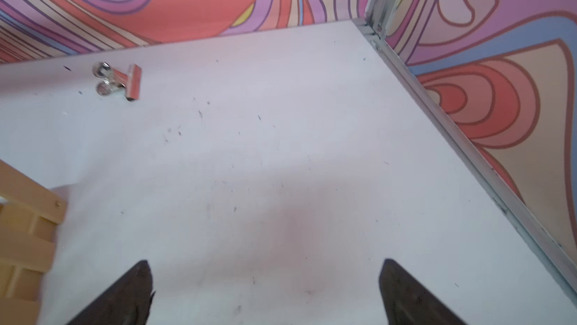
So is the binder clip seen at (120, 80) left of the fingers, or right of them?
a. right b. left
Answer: b. left
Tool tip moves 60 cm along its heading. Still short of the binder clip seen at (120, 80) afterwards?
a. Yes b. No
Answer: b. No
